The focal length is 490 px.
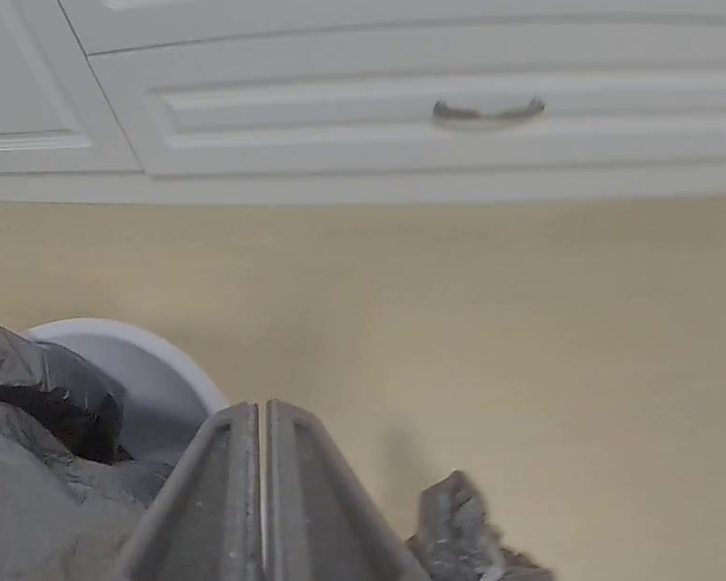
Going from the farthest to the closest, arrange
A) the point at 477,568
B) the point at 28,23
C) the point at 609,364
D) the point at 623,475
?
the point at 609,364
the point at 623,475
the point at 28,23
the point at 477,568

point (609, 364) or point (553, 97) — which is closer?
point (553, 97)

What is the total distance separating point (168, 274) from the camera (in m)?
0.577

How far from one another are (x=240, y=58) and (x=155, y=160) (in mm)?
197

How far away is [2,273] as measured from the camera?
0.579 m

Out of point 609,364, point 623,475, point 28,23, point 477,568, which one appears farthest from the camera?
point 609,364

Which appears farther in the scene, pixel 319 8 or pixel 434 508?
pixel 319 8

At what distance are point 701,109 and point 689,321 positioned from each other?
0.738 ft

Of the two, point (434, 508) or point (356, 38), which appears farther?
point (356, 38)

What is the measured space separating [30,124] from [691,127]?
0.775 meters

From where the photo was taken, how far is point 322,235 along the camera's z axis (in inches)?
23.57

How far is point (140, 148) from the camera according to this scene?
0.514 m

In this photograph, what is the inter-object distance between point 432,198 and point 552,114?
0.587 feet

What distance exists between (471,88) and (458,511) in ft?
1.161

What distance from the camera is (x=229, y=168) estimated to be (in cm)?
54.4

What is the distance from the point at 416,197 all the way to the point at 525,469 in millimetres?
322

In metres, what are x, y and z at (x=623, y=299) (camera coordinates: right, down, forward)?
(0.292, 0.020, 0.541)

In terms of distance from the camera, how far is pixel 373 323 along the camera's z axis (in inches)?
21.30

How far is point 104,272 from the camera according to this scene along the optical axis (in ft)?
1.904

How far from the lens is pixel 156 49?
0.393 metres

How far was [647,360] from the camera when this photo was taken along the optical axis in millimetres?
506

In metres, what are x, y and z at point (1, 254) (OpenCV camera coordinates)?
(-0.525, -0.027, 0.596)

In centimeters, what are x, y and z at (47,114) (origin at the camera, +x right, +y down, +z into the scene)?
(-36.7, -19.3, 46.5)
